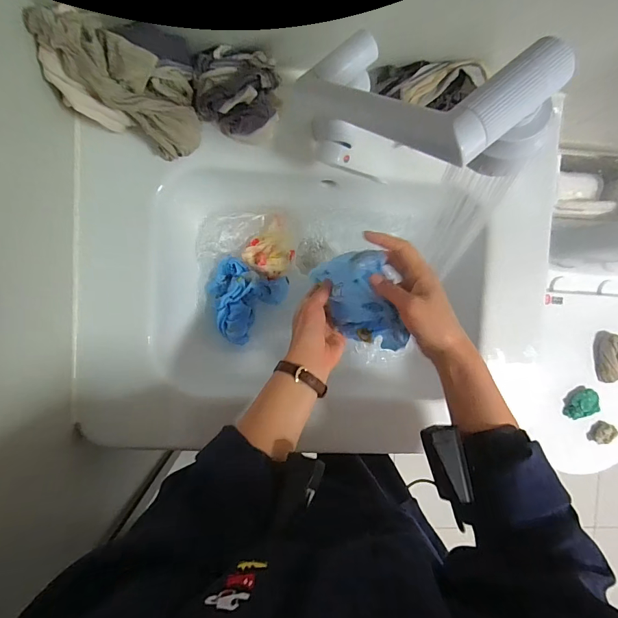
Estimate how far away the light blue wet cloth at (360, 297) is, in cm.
48.4
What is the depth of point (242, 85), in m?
0.423
